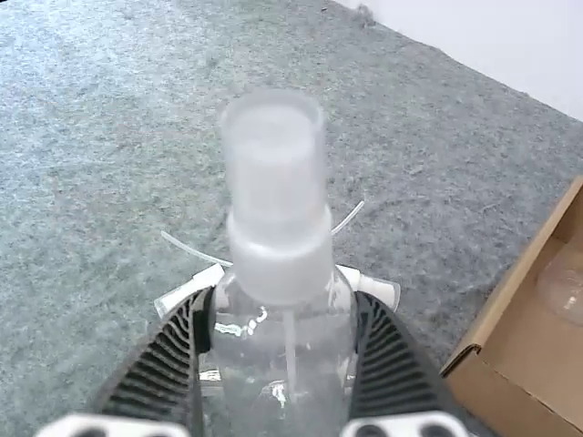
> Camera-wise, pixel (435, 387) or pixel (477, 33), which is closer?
Pixel (435, 387).
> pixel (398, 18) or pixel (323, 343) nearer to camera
Pixel (323, 343).
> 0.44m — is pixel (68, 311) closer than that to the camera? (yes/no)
Yes.
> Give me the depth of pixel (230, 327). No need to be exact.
0.11m.
